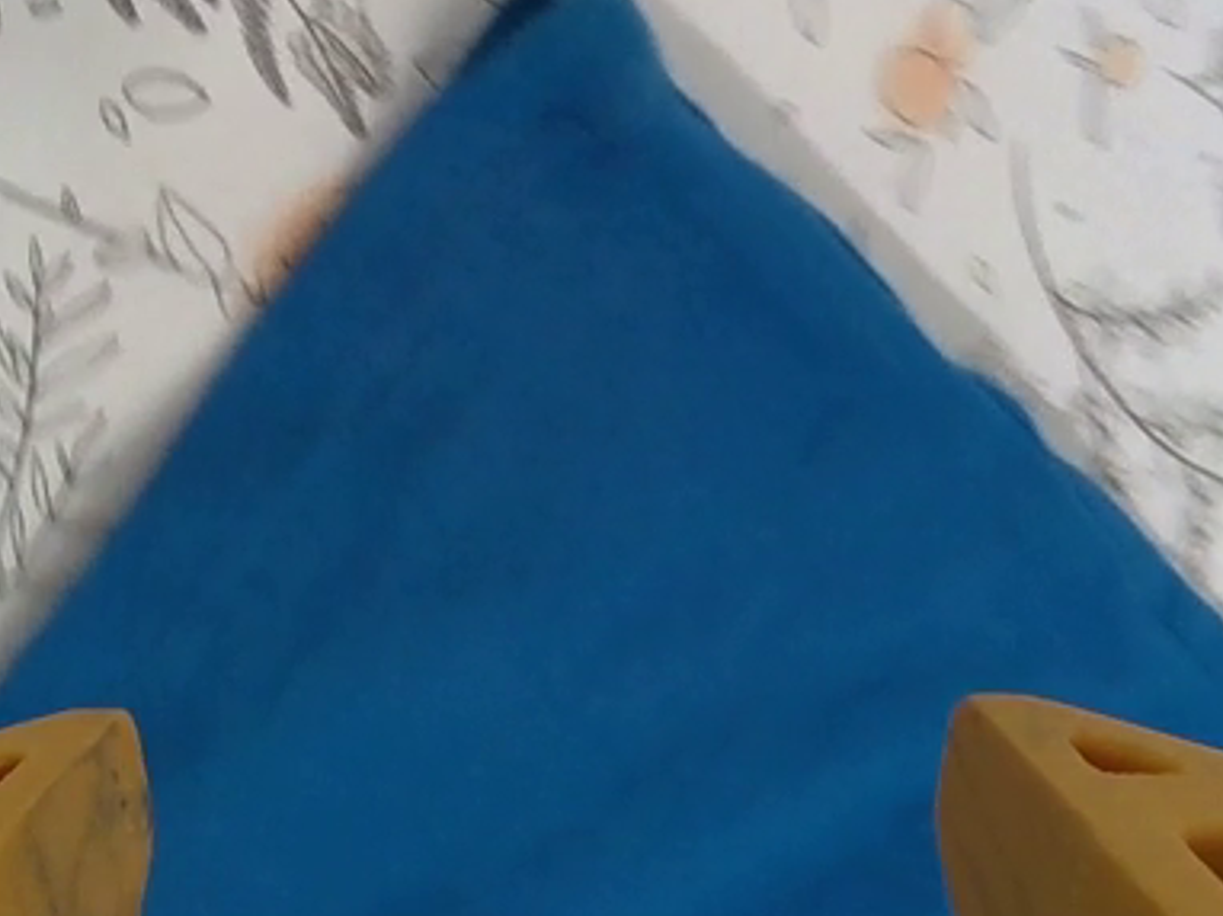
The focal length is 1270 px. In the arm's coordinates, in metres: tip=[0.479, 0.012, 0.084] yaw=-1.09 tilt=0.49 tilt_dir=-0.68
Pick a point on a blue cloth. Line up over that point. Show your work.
Blue cloth: at (549, 603)
Going straight down, the gripper lands at: (287, 456)
Offset right in the image ~ 0.036 m
Offset up in the image ~ -0.029 m
Image right, in the arm's axes = (cos(yaw), sin(yaw)) = (cos(-1.09), sin(-1.09)) = (0.462, -0.887)
Image up, in the arm's axes = (-sin(yaw), cos(yaw)) = (0.887, 0.462)
Move = offset right * image right + offset up * image up = 0.036 * (0.462, -0.887) + (-0.029) * (0.887, 0.462) = (-0.009, -0.045) m
New position = tip + move = (0.479, 0.012) + (-0.009, -0.045) = (0.470, -0.033) m
Length of the move = sqrt((-0.009)**2 + (-0.045)**2) = 0.046 m
Lined up before moving (within 0.02 m)? 0.046 >= 0.02, so no
